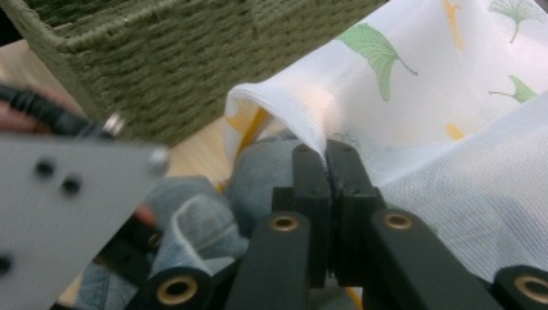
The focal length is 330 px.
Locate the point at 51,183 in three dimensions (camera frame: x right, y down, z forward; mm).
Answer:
(-49, 6, 77)

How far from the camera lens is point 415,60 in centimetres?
20.1

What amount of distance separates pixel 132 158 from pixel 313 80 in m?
0.107

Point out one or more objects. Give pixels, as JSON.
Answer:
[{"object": "denim", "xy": [198, 227]}, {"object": "mesh bag", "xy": [304, 108]}]

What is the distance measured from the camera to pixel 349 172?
0.089 meters

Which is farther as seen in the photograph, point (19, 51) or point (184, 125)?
point (19, 51)

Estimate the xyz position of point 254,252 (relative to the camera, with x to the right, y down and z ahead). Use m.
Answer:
(-0.004, 0.018, 0.062)

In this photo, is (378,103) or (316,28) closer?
(378,103)

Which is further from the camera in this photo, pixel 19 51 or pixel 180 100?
pixel 19 51

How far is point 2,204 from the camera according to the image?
2.82 inches

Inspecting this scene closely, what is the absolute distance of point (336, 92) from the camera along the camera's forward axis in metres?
0.170

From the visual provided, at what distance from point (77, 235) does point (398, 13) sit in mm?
211

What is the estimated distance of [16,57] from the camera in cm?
39.1

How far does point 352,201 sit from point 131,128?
0.748 ft

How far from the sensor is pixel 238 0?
10.30 inches

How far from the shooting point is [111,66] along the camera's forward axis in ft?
0.738

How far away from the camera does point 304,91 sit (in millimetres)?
163

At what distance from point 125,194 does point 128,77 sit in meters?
0.176
